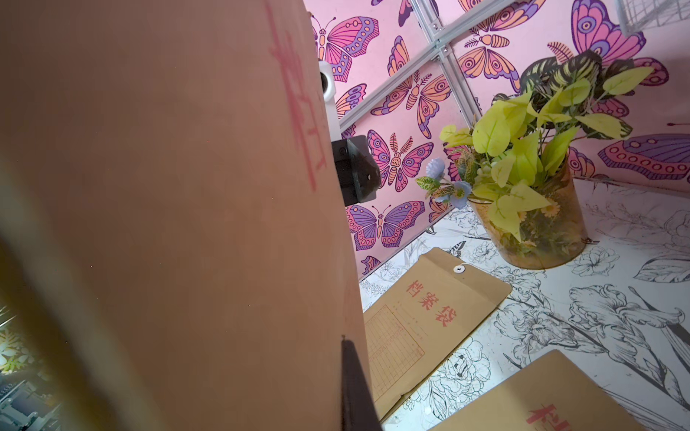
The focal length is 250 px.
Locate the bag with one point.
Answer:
(179,188)

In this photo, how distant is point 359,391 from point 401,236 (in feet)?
2.647

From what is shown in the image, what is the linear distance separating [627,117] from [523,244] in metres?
0.265

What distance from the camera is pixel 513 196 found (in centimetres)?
32.8

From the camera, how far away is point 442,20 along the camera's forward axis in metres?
0.641

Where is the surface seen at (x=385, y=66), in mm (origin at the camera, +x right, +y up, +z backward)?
(111, 387, -696)

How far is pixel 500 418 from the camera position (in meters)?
0.352

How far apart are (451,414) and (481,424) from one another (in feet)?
0.143

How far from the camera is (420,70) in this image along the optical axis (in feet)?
2.347

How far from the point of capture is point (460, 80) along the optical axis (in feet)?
2.353

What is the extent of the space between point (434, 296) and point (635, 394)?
11.87 inches

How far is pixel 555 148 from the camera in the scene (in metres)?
0.398

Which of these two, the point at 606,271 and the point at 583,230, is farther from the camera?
the point at 583,230

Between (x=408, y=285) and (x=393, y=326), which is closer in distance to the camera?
(x=393, y=326)

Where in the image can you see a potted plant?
(534, 211)

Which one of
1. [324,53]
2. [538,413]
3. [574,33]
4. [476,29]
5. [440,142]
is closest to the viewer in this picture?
[538,413]

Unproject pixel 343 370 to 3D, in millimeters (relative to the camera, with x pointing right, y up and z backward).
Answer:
(-1, -45, -78)

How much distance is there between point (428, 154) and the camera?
79.0 centimetres

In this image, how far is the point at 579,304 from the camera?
0.396 meters
